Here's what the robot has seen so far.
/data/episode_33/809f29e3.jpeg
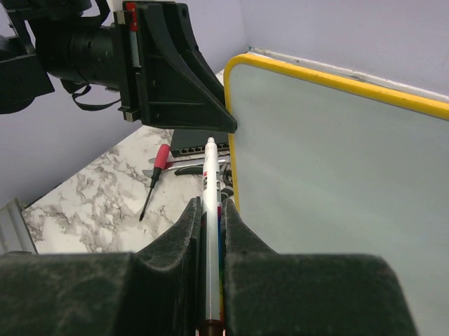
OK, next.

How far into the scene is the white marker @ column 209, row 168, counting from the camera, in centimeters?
16.4

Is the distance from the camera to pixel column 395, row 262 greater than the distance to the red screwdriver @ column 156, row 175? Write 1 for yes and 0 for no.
0

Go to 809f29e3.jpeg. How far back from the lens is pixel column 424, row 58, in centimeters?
52.1

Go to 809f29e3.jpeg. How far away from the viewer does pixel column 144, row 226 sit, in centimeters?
48.2

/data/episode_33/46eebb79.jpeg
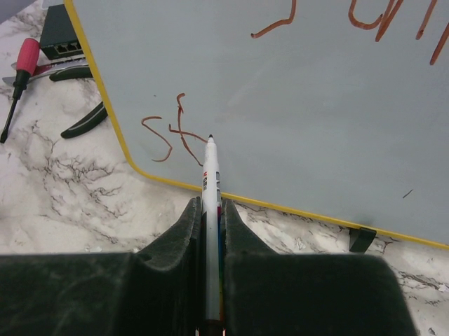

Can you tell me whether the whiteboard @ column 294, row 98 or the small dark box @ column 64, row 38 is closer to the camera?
whiteboard

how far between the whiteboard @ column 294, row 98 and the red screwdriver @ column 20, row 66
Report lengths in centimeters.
39.9

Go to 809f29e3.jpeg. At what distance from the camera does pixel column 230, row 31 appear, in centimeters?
78.6

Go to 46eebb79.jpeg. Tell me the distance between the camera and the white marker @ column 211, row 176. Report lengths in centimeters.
15.7

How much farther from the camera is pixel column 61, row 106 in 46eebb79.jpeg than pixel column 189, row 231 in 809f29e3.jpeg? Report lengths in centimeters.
27.2

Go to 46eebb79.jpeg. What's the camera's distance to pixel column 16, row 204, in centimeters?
30.7

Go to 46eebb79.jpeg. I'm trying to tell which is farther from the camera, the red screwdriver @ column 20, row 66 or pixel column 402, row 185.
red screwdriver @ column 20, row 66

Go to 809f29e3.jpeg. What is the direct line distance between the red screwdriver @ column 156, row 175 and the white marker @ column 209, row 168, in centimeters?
38.7

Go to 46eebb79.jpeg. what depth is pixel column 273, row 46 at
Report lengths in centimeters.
15.4

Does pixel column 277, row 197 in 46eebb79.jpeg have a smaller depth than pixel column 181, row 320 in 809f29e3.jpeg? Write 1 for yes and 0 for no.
0

